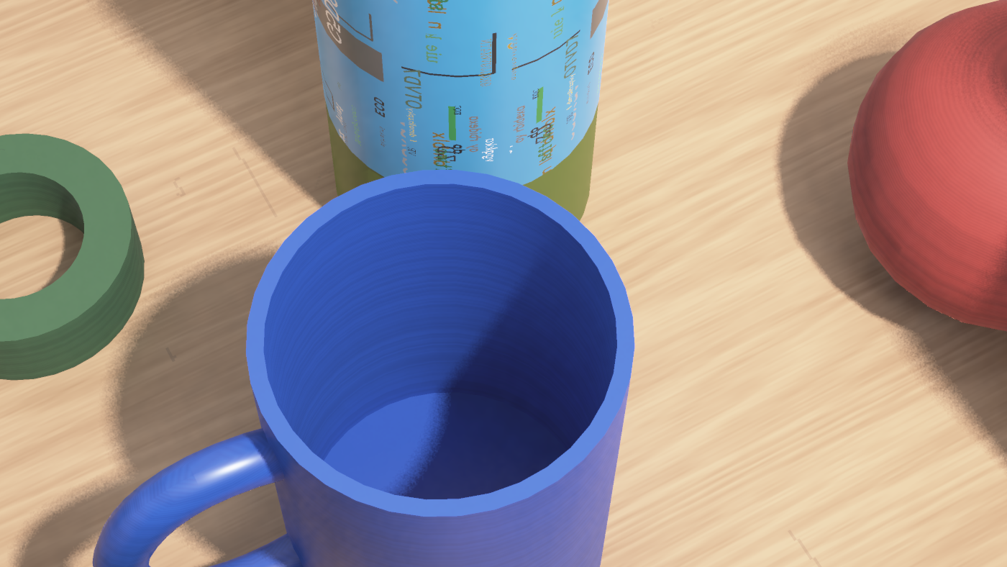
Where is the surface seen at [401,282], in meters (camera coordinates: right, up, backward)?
(-0.020, 0.000, -0.375)

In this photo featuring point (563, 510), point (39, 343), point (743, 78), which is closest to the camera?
point (563, 510)

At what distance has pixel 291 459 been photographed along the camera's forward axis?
32.1 cm

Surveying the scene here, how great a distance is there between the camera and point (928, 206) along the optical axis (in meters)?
0.393

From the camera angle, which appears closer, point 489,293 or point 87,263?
point 489,293

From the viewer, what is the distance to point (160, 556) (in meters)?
0.407

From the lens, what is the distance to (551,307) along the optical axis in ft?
1.213

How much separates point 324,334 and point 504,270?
0.122 ft

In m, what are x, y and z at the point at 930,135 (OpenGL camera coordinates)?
(0.087, 0.030, -0.392)

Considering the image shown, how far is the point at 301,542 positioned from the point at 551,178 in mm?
98

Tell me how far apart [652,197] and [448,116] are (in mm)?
88

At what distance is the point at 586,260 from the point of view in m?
0.340

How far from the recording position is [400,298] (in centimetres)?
38.0

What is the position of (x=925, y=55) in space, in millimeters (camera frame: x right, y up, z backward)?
(88, 48, -402)

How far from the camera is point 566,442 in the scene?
0.412m

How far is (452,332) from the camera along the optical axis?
396mm

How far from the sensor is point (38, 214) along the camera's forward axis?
0.446m

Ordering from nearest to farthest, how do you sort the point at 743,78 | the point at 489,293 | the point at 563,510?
the point at 563,510
the point at 489,293
the point at 743,78

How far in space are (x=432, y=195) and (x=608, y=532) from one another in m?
0.100

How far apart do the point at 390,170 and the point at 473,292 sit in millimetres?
38

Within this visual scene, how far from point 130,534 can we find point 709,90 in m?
0.197

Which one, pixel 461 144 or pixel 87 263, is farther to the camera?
pixel 87 263

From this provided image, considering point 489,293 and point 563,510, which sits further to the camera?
point 489,293
